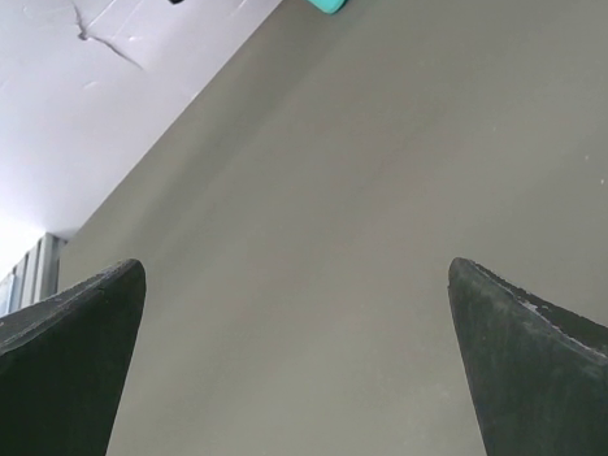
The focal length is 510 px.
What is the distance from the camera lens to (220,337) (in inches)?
13.64

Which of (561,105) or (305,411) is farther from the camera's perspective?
(305,411)

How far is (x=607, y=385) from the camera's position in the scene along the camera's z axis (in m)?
0.07

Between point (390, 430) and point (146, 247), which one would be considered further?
point (146, 247)

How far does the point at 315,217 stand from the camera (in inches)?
13.10

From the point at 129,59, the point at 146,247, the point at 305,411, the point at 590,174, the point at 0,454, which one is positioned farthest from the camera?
the point at 129,59

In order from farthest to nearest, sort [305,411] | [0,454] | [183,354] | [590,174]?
[183,354], [305,411], [590,174], [0,454]

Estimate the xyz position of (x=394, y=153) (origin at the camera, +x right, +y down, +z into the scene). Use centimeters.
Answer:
(5.5, -4.5, 30.8)

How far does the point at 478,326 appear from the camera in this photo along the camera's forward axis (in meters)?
0.13

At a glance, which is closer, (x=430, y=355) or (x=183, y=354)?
(x=430, y=355)

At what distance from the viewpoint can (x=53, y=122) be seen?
587mm

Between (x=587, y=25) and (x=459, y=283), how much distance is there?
0.628 ft

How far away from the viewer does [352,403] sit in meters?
0.26

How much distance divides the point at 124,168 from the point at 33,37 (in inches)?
7.32

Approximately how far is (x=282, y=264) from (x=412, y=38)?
0.18 m

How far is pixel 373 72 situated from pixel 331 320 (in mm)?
179

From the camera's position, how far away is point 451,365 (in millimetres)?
229

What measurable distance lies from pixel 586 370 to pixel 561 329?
0.02 metres

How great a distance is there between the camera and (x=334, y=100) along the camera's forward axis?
0.37m

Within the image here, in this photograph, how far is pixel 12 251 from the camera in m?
0.69

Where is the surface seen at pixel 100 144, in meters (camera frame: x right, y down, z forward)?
(-0.250, -0.102, 0.621)

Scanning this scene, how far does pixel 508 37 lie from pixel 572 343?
247 mm

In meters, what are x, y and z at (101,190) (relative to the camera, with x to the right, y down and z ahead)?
(-0.263, -0.049, 0.663)
